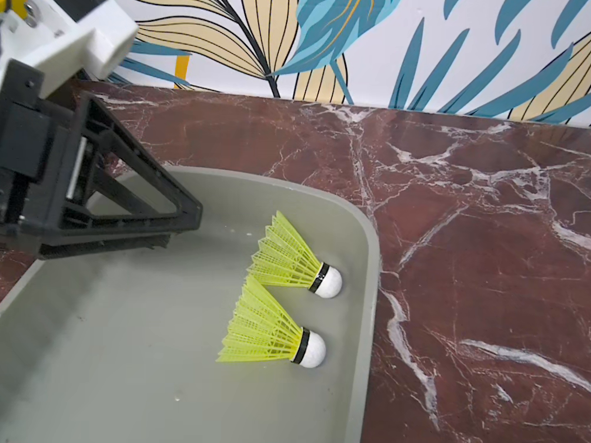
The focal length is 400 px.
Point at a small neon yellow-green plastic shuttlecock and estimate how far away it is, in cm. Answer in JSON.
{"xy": [263, 332], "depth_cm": 28.8}
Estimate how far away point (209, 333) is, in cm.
33.5
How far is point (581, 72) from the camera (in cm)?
48.7
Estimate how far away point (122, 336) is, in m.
0.34
